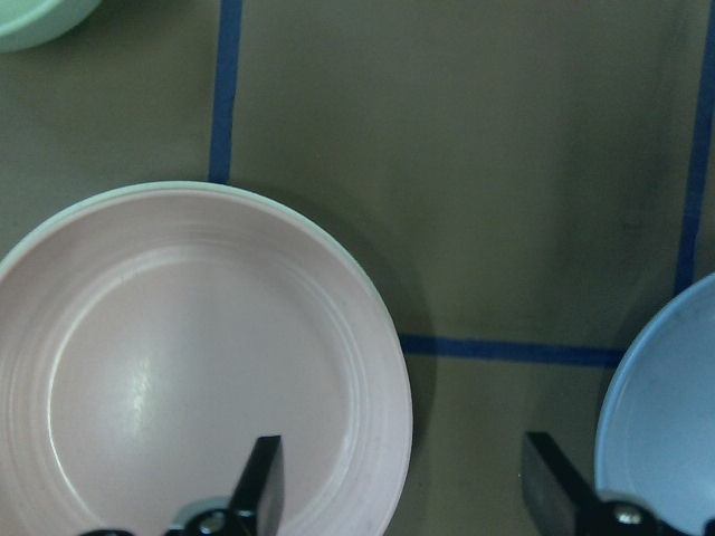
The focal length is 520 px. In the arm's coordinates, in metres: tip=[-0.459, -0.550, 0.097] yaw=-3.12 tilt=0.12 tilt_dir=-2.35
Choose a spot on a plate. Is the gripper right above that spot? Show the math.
Plate: at (184, 321)
Where the gripper would land: (372, 382)
Offset right in the image ≈ -0.090 m
Offset up in the image ≈ 0.032 m
Image right, in the arm's axes = (cos(yaw), sin(yaw)) = (cos(-3.12), sin(-3.12)) = (-1.000, -0.022)
Image up, in the arm's axes = (-sin(yaw), cos(yaw)) = (0.022, -1.000)
Move = offset right × image right + offset up × image up = -0.090 × (-1.000, -0.022) + 0.032 × (0.022, -1.000) = (0.091, -0.030) m
Target = tip + move = (-0.459, -0.550) + (0.091, -0.030) = (-0.368, -0.580) m
Length of the move = √(0.091² + (-0.030)²) = 0.096 m
Lined up (within 0.02 m)? 0.096 ≥ 0.02, so no
